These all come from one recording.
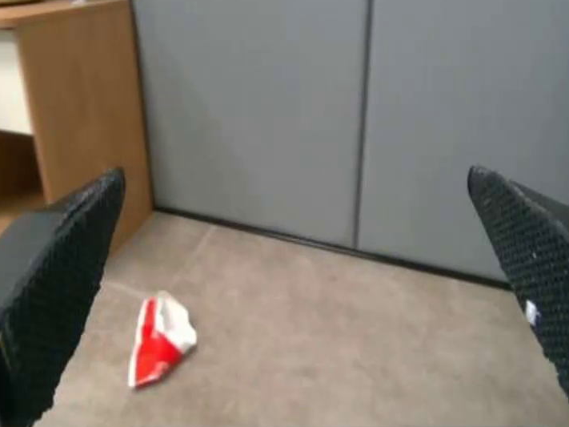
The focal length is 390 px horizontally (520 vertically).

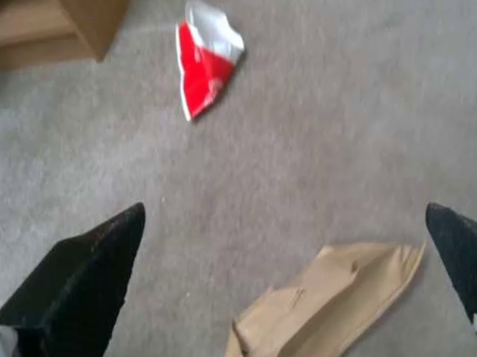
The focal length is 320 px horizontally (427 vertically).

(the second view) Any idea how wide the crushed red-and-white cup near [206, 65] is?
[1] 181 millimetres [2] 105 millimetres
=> [2] 105 millimetres
